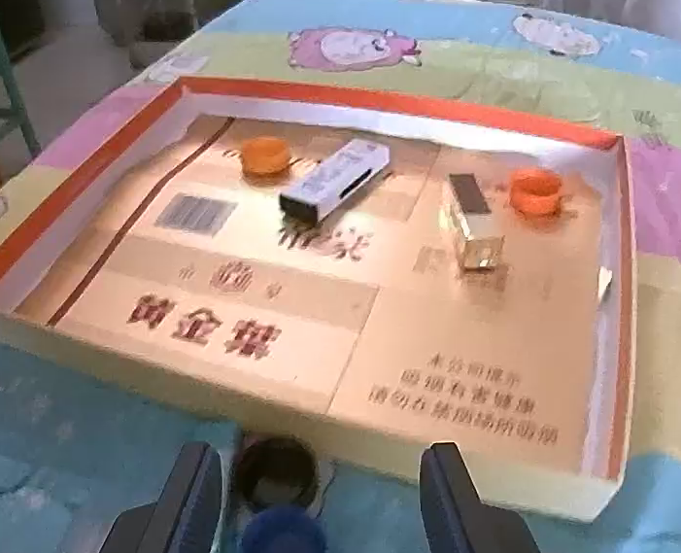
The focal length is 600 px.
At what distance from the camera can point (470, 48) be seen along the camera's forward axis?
49.4 centimetres

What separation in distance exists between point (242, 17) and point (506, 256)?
1.447 feet

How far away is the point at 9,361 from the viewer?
262 mm

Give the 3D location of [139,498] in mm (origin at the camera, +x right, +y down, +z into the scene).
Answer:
(-77, 85, 211)

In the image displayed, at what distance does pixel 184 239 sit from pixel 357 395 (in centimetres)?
13.5

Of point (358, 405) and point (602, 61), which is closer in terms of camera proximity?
point (358, 405)

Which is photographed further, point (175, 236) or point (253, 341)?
point (175, 236)

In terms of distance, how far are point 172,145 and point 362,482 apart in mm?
274

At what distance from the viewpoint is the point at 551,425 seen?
8.84 inches

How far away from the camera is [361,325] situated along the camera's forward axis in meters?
0.267

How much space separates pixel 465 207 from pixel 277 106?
0.548 ft

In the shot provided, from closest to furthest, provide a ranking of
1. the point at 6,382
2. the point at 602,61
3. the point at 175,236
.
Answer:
the point at 6,382 → the point at 175,236 → the point at 602,61

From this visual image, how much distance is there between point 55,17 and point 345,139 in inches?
114.09

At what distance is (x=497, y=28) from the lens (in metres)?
0.533

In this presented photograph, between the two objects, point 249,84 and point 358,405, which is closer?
point 358,405

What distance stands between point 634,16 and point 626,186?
1.305m

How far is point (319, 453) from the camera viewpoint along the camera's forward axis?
0.219 m

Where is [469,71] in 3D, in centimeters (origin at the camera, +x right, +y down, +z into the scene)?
(10.4, -16.6, 45.7)

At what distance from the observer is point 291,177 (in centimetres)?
35.1

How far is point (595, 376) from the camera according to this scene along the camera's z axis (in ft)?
0.784

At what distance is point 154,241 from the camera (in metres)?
0.314

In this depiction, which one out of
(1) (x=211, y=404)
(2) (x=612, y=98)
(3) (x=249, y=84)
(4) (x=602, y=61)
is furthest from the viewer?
(4) (x=602, y=61)

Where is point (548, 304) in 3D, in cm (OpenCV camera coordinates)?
(9.7, 1.3, 26.9)
